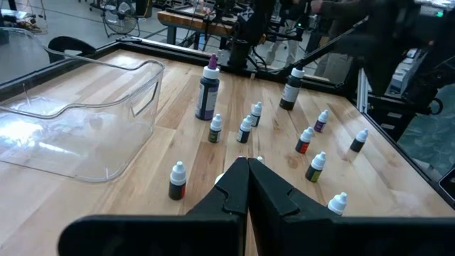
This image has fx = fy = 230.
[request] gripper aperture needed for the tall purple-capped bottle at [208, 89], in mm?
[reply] 34 millimeters
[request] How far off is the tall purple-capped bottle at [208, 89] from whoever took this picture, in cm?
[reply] 40.2 centimeters
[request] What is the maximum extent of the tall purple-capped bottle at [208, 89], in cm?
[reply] 11.9 centimeters
